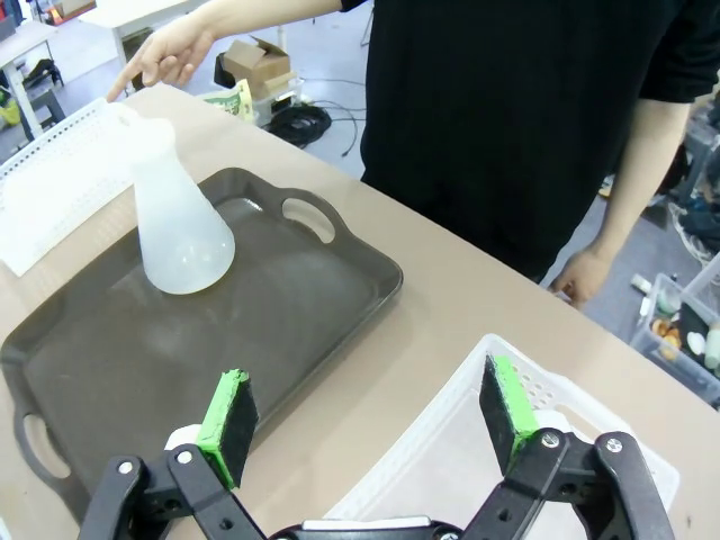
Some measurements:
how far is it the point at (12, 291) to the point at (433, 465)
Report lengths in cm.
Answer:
~55.1 cm
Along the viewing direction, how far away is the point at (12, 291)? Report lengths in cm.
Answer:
~40.3 cm
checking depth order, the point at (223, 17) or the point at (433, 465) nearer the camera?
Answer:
The point at (433, 465)
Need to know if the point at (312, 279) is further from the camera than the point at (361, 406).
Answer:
Yes
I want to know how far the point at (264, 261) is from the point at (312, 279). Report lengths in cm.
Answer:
~5.9 cm
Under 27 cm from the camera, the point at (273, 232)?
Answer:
No
